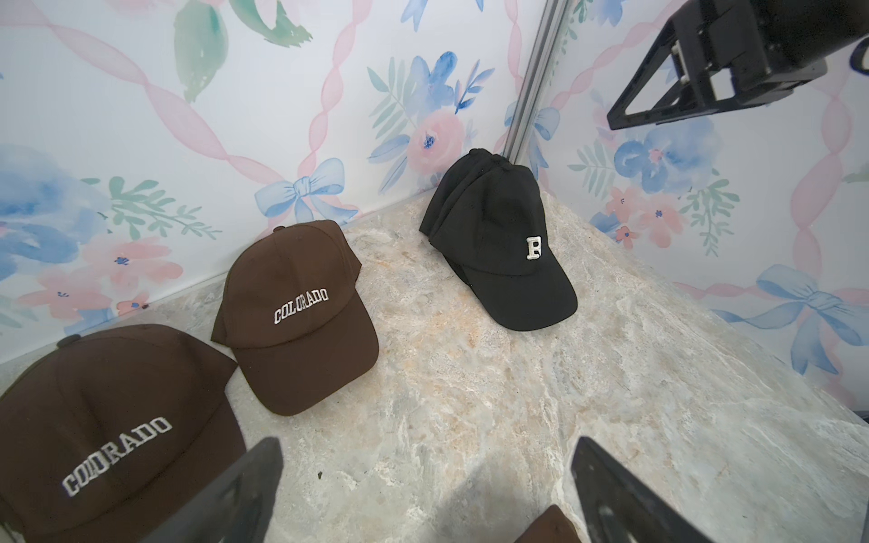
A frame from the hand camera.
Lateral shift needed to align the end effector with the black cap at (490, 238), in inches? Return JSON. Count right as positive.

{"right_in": 3.8}

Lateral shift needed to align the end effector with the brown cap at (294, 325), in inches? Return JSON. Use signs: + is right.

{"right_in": -6.3}

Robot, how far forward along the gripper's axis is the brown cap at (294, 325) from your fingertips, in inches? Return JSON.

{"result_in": 9.4}

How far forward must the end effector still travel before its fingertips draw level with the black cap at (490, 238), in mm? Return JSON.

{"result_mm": 385}

